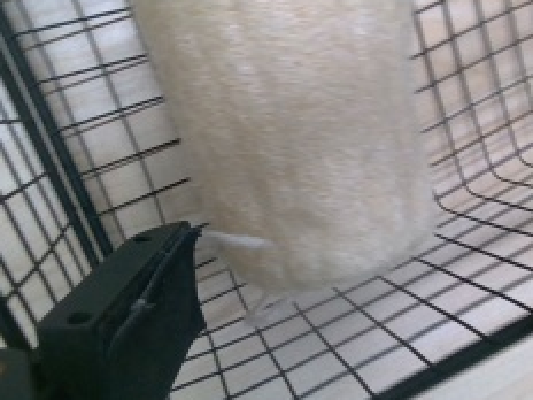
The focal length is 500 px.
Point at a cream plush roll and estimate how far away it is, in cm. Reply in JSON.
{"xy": [274, 19], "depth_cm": 9.2}
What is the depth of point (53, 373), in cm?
6.2
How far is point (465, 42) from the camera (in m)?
0.180
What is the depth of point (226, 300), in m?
0.167
